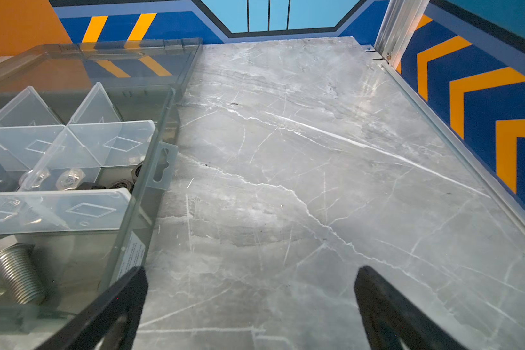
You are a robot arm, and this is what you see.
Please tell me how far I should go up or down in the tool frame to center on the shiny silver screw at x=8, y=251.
Down 4.1 centimeters
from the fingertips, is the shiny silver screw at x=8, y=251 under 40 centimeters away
Yes
